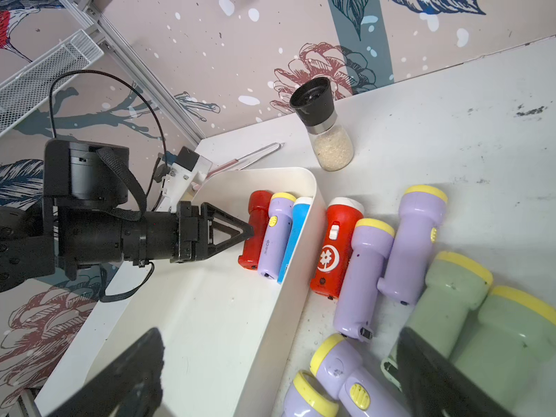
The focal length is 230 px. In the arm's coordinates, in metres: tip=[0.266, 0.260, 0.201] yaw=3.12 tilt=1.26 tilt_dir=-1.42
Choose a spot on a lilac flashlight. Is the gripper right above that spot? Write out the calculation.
Lilac flashlight: pixel (424, 198)
Spot straight below the gripper: (366, 391)
Offset right in the image ~ 0.101 m
Offset up in the image ~ 0.152 m
Image right, in the arm's axes = (cos(yaw), sin(yaw)) = (cos(3.12), sin(3.12)) = (-1.000, 0.022)
Image up, in the arm's axes = (-sin(yaw), cos(yaw)) = (-0.022, -1.000)
Move = offset right * image right + offset up * image up = 0.101 * (-1.000, 0.022) + 0.152 * (-0.022, -1.000) = (-0.104, -0.150) m
Target = tip + move = (0.266, 0.260) + (-0.104, -0.150) = (0.162, 0.110) m
Length of the move = sqrt((-0.104)**2 + (-0.150)**2) = 0.183 m
Lined up (within 0.02 m)? 0.183 >= 0.02, so no
